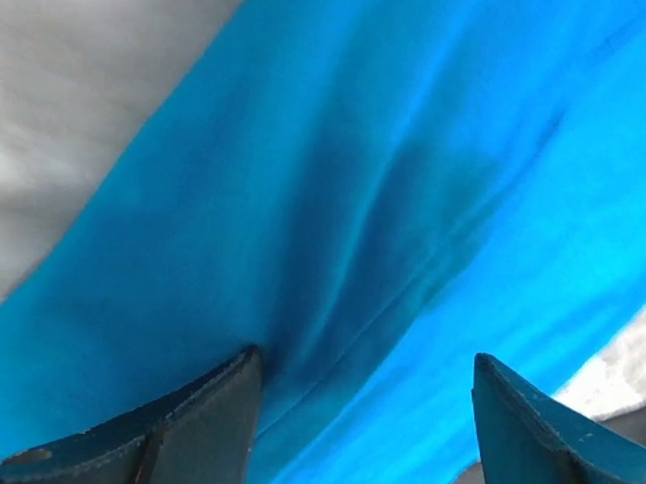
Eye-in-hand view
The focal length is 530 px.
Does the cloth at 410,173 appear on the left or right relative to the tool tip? right
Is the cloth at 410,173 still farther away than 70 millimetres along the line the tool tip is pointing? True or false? false
